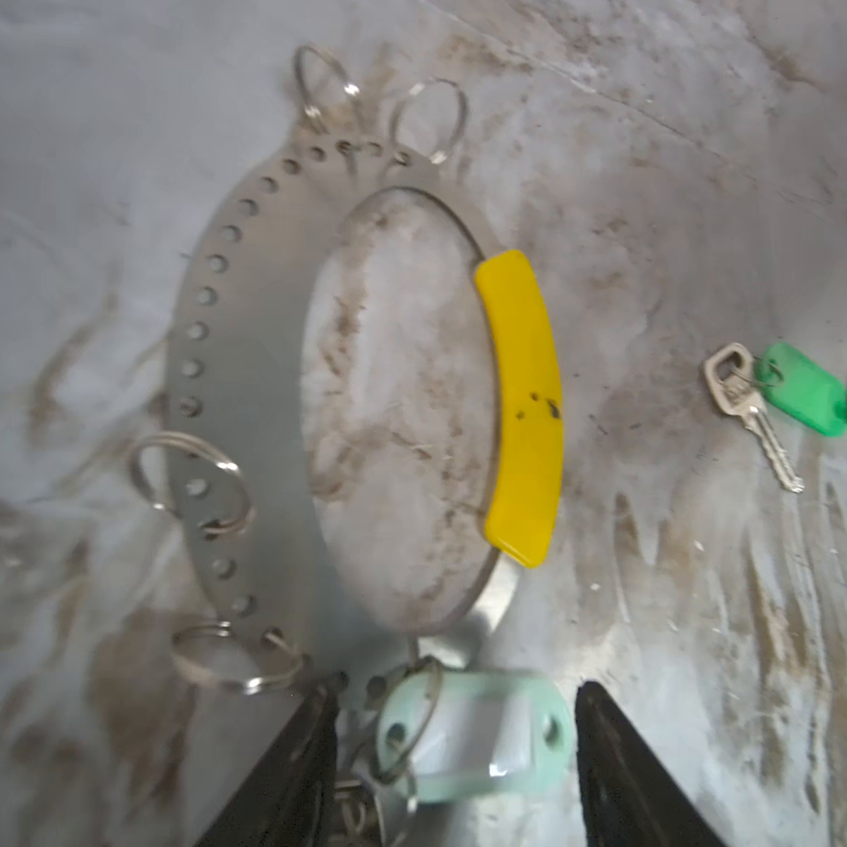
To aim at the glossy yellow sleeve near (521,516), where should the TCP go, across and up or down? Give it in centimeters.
Right 1.9 centimetres and up 1.8 centimetres.

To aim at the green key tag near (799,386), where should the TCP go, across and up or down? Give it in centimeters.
Right 12.7 centimetres and up 3.0 centimetres.

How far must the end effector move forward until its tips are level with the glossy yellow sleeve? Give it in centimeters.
3.9 centimetres.

